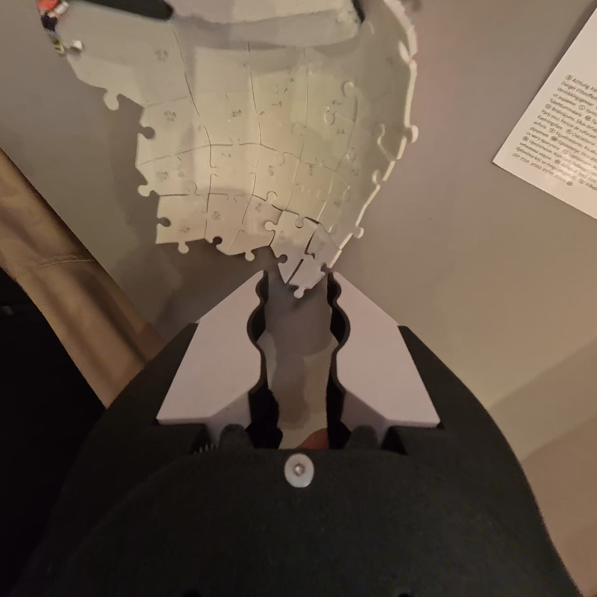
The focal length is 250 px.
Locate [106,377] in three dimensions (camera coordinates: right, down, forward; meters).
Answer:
(-0.134, 0.055, 0.176)

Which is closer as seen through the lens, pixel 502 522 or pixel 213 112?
pixel 502 522

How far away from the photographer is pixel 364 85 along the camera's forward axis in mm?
97

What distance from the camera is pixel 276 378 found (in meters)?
0.165

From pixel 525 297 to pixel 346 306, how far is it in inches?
4.66

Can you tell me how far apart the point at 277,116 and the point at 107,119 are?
5.07 inches

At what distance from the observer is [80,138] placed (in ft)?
0.563

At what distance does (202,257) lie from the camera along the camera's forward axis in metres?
0.166

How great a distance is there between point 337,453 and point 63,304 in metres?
0.219

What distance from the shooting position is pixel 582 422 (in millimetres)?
144

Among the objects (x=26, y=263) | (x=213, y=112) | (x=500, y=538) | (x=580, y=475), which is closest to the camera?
(x=500, y=538)

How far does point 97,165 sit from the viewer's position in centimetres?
17.1

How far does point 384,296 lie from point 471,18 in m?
0.162

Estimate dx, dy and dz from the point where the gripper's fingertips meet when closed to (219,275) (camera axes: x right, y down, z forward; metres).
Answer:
(-0.053, 0.000, 0.013)

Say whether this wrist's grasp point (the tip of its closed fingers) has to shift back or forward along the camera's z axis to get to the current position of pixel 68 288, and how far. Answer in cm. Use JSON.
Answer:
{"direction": "forward", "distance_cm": 2.8}

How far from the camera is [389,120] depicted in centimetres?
9.6

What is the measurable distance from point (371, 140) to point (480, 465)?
0.387 feet

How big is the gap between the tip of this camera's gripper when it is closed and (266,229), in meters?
0.035

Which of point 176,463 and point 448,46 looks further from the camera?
point 448,46

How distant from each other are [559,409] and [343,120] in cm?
19.8

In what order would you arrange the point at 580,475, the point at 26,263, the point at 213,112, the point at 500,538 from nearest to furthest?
the point at 500,538
the point at 213,112
the point at 580,475
the point at 26,263

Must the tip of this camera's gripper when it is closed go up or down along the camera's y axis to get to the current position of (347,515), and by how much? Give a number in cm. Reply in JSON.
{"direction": "down", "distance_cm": 5.3}

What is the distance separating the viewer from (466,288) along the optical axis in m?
0.148

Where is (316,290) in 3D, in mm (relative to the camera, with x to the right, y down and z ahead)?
(12, -5, 159)

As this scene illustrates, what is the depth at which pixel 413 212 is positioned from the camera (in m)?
0.149

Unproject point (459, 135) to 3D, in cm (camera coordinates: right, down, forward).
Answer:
(9.3, -9.4, 14.4)

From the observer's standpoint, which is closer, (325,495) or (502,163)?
(325,495)
